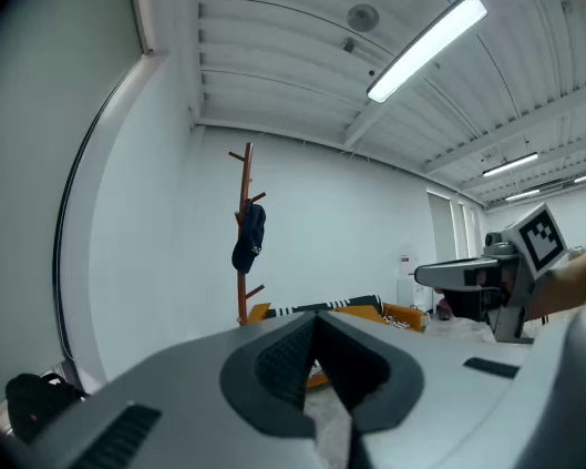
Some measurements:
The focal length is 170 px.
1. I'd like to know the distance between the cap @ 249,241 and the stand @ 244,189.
As the crow flies, the cap @ 249,241 to the stand @ 244,189 is 0.238 m.
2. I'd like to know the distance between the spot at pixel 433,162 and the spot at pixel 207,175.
As the crow flies, the spot at pixel 433,162 to the spot at pixel 207,175 is 3.600 m.
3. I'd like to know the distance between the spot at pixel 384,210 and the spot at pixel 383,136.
As the crow flies, the spot at pixel 384,210 to the spot at pixel 383,136 is 1.079 m.
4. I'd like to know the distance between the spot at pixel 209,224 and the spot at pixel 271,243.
As the crow flies, the spot at pixel 209,224 to the spot at pixel 271,243 is 0.652 m.
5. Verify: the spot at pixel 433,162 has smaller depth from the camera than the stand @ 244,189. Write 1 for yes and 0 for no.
0
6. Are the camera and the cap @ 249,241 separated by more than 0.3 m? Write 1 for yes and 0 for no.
1
